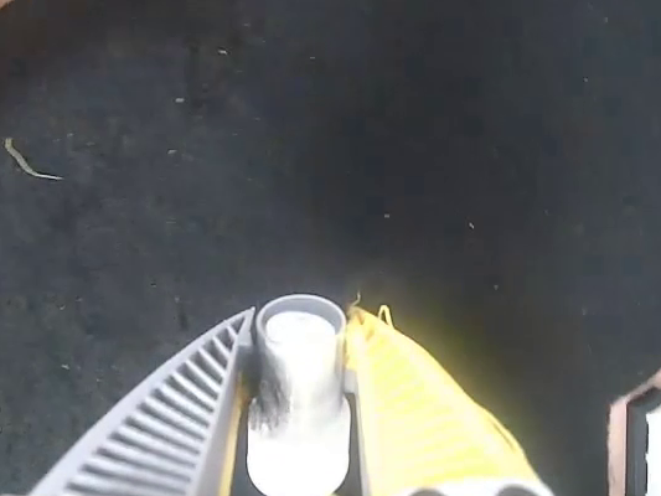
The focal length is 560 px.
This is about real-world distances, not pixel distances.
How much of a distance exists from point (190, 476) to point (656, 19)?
24.4cm

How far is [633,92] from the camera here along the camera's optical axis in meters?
0.226

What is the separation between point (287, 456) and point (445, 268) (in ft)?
0.373

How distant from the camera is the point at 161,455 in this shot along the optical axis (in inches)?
3.49

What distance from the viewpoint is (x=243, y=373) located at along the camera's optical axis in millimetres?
116

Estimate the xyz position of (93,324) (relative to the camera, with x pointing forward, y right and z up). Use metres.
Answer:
(0.210, -0.088, -0.028)

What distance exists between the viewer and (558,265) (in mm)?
222

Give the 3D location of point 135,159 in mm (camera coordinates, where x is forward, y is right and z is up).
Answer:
(213, -73, 33)

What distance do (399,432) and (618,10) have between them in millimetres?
209

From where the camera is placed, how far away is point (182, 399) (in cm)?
10.1

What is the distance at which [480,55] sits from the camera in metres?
0.222

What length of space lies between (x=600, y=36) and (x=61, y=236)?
22.3 centimetres

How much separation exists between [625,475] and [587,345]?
5.5cm

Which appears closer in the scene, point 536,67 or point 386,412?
point 386,412

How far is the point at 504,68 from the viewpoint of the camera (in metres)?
0.223

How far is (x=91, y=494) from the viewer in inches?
3.12

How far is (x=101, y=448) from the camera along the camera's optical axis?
3.46 inches

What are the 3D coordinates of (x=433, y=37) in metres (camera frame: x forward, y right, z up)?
(0.221, 0.040, 0.082)

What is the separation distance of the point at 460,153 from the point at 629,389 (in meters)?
0.115

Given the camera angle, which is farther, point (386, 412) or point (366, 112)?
point (366, 112)

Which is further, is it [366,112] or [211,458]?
[366,112]
